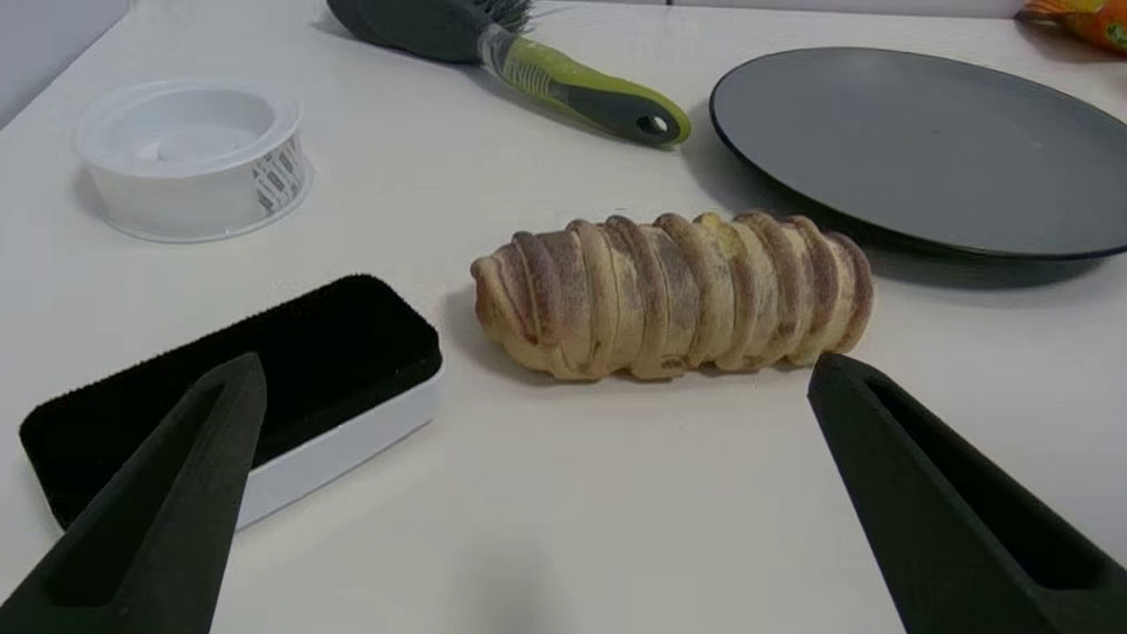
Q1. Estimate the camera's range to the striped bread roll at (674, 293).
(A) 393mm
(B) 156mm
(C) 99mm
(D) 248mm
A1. (D) 248mm

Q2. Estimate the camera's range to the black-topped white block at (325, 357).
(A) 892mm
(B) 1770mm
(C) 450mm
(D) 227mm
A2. (D) 227mm

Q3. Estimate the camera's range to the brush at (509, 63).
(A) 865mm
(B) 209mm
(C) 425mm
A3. (C) 425mm

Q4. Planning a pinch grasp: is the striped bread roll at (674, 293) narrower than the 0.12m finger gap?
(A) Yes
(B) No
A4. (A) Yes

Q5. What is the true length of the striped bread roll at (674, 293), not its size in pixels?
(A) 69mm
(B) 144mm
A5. (B) 144mm

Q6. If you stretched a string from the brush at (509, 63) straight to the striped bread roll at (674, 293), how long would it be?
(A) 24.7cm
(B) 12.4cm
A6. (A) 24.7cm

